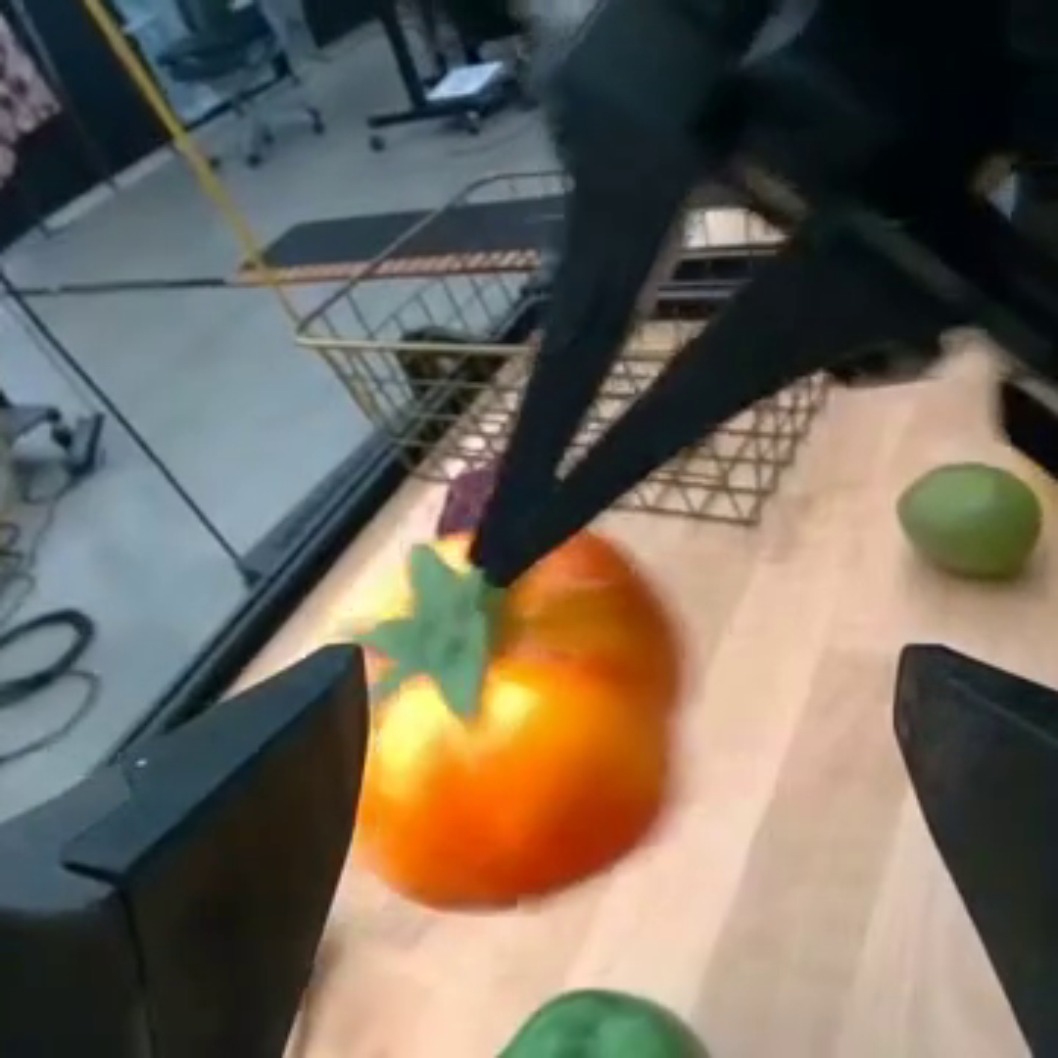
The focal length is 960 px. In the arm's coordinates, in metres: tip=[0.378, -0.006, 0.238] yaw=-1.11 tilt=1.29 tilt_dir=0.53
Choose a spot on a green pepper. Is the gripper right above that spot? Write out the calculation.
Green pepper: pixel (615, 1018)
Spot straight below the gripper: below the picture
Gap right in the picture ~ -0.036 m
Gap up in the picture ~ 0.050 m
Picture right, in the arm's axes = (cos(yaw), sin(yaw)) = (cos(-1.11), sin(-1.11)) = (0.445, -0.896)
Picture up, in the arm's axes = (-sin(yaw), cos(yaw)) = (0.896, 0.445)
Move = gap right * picture right + gap up * picture up = -0.036 * (0.445, -0.896) + 0.050 * (0.896, 0.445) = (0.029, 0.055) m
Target = tip + move = (0.378, -0.006) + (0.029, 0.055) = (0.407, 0.049) m
Length of the move = sqrt(0.029**2 + 0.055**2) = 0.062 m
Lined up (within 0.02 m)? 0.062 >= 0.02, so no
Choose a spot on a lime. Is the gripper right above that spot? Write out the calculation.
Lime: pixel (968, 509)
Spot straight below the gripper: below the picture
Gap right in the picture ~ 0.126 m
Gap up in the picture ~ 0.260 m
Picture right, in the arm's axes = (cos(yaw), sin(yaw)) = (cos(-1.11), sin(-1.11)) = (0.445, -0.896)
Picture up, in the arm's axes = (-sin(yaw), cos(yaw)) = (0.896, 0.445)
Move = gap right * picture right + gap up * picture up = 0.126 * (0.445, -0.896) + 0.260 * (0.896, 0.445) = (0.289, 0.003) m
Target = tip + move = (0.378, -0.006) + (0.289, 0.003) = (0.667, -0.003) m
Length of the move = sqrt(0.289**2 + 0.003**2) = 0.289 m
Lined up (within 0.02 m)? 0.289 >= 0.02, so no
